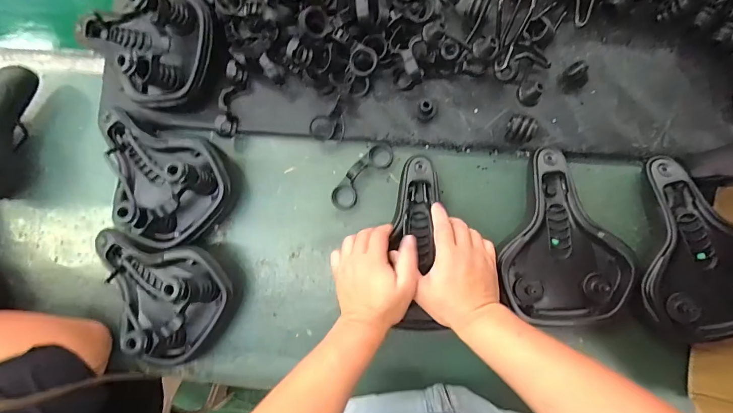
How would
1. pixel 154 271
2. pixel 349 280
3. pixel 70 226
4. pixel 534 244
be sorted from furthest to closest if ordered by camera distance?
pixel 70 226 → pixel 154 271 → pixel 534 244 → pixel 349 280

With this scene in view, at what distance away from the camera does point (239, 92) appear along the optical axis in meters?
0.606

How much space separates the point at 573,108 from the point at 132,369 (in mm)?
825

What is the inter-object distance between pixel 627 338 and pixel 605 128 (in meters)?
0.313

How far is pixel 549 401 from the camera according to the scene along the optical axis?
0.348m

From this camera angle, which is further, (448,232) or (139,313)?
(139,313)

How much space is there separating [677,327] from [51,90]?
1060 mm

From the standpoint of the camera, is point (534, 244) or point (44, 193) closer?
point (534, 244)

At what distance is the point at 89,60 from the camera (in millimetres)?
687

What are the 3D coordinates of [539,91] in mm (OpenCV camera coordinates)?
(235, -156, 510)

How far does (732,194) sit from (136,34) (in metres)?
1.006

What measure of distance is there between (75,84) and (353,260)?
23.21 inches

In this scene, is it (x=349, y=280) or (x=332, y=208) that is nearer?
(x=349, y=280)

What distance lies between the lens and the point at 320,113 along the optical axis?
1.984 ft

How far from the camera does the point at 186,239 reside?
572 mm

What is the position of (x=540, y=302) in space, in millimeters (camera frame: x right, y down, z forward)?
(246, 136, 529)

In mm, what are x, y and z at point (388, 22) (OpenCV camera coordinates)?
(32, -265, 541)

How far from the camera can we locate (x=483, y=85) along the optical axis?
1.925ft

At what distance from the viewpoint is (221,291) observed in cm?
55.9

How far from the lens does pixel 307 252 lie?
60.9 centimetres

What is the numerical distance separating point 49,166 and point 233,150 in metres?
0.367

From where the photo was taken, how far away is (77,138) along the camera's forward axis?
681 mm

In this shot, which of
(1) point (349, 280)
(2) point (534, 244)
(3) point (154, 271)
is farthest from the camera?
(3) point (154, 271)
